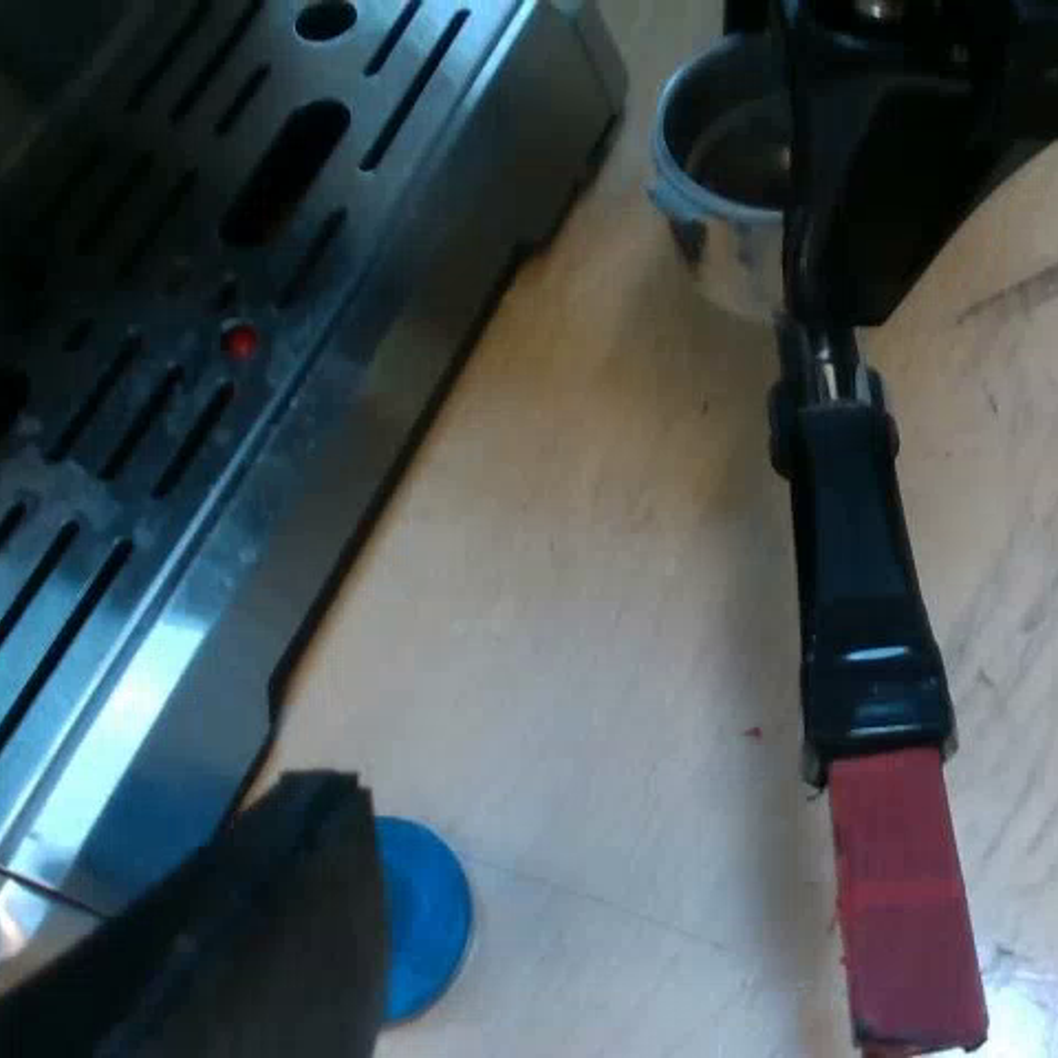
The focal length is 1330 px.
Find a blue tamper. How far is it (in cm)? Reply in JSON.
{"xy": [424, 915], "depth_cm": 31.7}
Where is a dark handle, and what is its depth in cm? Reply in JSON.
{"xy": [858, 552], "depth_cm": 24.0}
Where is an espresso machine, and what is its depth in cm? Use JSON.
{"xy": [208, 375], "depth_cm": 34.3}
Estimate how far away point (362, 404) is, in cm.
34.8
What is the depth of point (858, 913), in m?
0.218
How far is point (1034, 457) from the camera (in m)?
0.382
